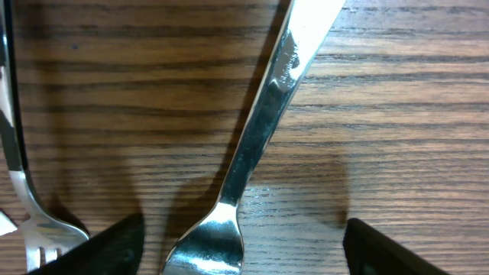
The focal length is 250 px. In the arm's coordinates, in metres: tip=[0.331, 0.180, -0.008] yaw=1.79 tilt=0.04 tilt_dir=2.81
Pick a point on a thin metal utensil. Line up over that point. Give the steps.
Thin metal utensil: at (208, 251)
Where the gripper would land: (242, 226)
Gap right in the image ~ -0.012 m
Gap up in the image ~ 0.002 m
Image right, in the arm's axes = (cos(yaw), sin(yaw)) = (cos(1.79), sin(1.79)) = (-0.217, 0.976)
Image up, in the arm's axes = (-sin(yaw), cos(yaw)) = (-0.976, -0.217)
Move = gap right * image right + gap up * image up = -0.012 * (-0.217, 0.976) + 0.002 * (-0.976, -0.217) = (0.001, -0.012) m
Goal = tip + move = (0.331, 0.180) + (0.001, -0.012) = (0.332, 0.168) m
Distance to move = sqrt(0.001**2 + (-0.012)**2) = 0.012 m
Lined up already (within 0.02 m)? 0.012 < 0.02, so yes
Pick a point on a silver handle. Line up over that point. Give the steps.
Silver handle: at (311, 14)
Where the gripper would land: (242, 226)
Gap right in the image ~ 0.017 m
Gap up in the image ~ 0.073 m
Image right, in the arm's axes = (cos(yaw), sin(yaw)) = (cos(1.79), sin(1.79)) = (-0.217, 0.976)
Image up, in the arm's axes = (-sin(yaw), cos(yaw)) = (-0.976, -0.217)
Move = gap right * image right + gap up * image up = 0.017 * (-0.217, 0.976) + 0.073 * (-0.976, -0.217) = (-0.075, 0.001) m
Goal = tip + move = (0.331, 0.180) + (-0.075, 0.001) = (0.256, 0.181) m
Distance to move = sqrt((-0.075)**2 + 0.001**2) = 0.075 m
Lined up already (within 0.02 m)? 0.075 >= 0.02, so no
